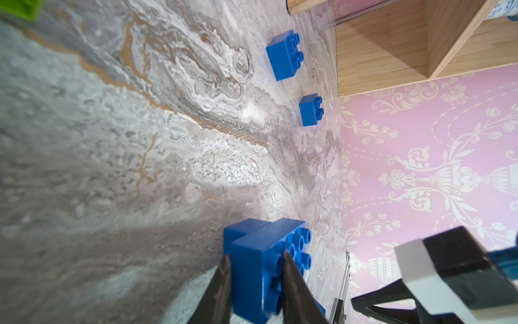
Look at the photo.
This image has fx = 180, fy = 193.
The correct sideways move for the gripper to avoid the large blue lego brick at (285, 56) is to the left.
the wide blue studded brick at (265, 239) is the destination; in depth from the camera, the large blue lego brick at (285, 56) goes closer
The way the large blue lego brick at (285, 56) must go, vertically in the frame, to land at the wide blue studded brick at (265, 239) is down.
